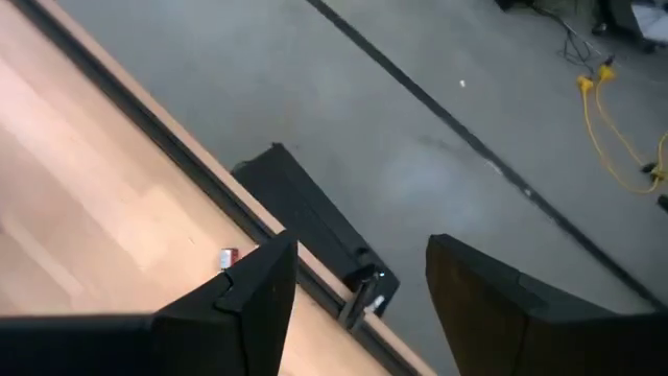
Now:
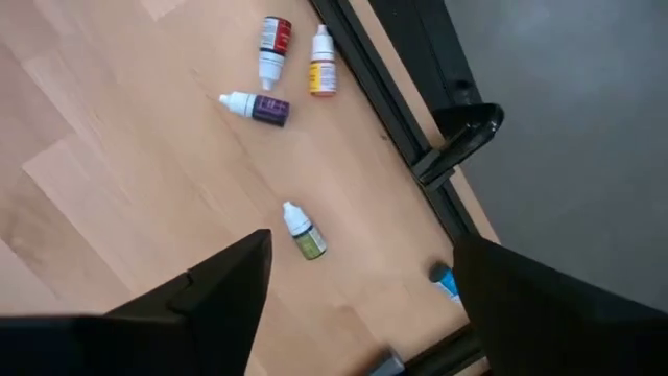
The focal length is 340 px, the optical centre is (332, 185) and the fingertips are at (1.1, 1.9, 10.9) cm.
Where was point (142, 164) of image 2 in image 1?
out of view
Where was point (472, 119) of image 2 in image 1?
[364, 276]
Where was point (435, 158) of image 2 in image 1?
[351, 308]
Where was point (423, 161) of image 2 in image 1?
[344, 312]
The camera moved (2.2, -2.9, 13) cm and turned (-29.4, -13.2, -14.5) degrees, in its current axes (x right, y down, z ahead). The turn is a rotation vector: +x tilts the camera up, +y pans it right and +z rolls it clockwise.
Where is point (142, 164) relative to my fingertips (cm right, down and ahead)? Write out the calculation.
Same point in image 1: out of view, so can't triangulate
Estimated depth ≈ 25.2 cm
Right of the camera = (x - centre x) * depth / focal length = (142 - 332) * 25.2 / 340 = -14.1 cm
Down from the camera = (y - centre y) * depth / focal length = (164 - 185) * 25.2 / 340 = -1.6 cm
From the fingertips = (right, down, depth) - fingertips = (-14.1, -1.6, 25.2) - (1.1, 1.9, 10.9) = (-15.2, -3.5, 14.3) cm
Would closing now pinch that exact spot? no
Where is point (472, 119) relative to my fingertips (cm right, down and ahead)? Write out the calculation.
Same point in image 1: (364, 276)
Lens distortion: small
Without the rotation = (364, 276) rotated by (29.4, 13.2, 14.5) degrees = (444, 115)
Shift in x = 444 - 472 = -28 px
Pixels from centre = 444 - 332 = 112 px
Depth = (focal length * move right - pixels from centre * move ahead) / shift = (340 * 2.2 - 112 * 13) / (-28) = (748 - 1456) / (-28) = -708 / (-28) = 25.3 cm
Right of the camera = (x - centre x) * depth / focal length = (472 - 332) * 25.3 / 340 = 10.4 cm
Down from the camera = (y - centre y) * depth / focal length = (119 - 185) * 25.3 / 340 = -4.9 cm
From the fingertips = (right, down, depth) - fingertips = (10.4, -4.9, 25.3) - (1.1, 1.9, 10.9) = (9.3, -6.8, 14.4) cm
Would closing now pinch that exact spot? no
